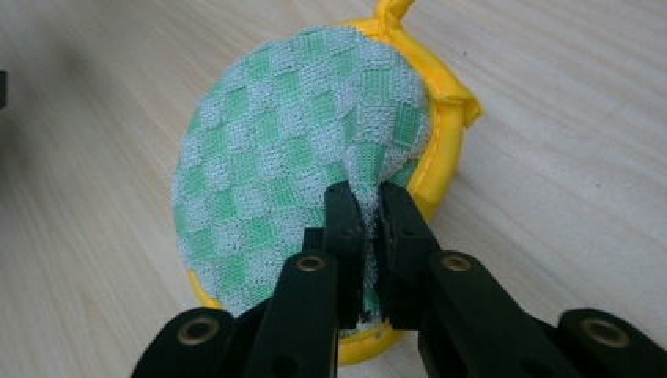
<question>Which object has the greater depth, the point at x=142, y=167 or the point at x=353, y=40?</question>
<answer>the point at x=142, y=167</answer>
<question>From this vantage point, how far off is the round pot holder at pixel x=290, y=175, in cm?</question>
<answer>roughly 11.6 cm</answer>
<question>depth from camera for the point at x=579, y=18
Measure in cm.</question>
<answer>roughly 13.7 cm</answer>
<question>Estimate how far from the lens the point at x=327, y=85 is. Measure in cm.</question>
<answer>roughly 11.3 cm</answer>
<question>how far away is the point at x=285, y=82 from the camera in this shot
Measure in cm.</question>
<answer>roughly 12.4 cm</answer>
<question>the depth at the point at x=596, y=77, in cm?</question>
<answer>roughly 12.9 cm</answer>
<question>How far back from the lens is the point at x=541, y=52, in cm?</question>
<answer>roughly 13.8 cm</answer>
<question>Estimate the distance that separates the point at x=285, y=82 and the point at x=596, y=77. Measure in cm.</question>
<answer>roughly 11.8 cm</answer>
